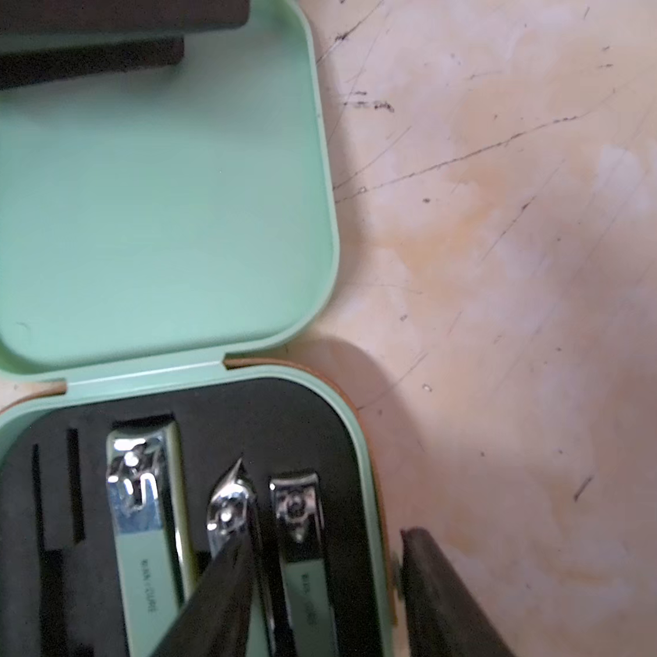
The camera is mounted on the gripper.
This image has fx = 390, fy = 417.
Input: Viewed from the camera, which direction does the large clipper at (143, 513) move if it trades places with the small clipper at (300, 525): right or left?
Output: Right
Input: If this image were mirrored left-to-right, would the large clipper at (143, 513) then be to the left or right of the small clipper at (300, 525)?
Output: Right
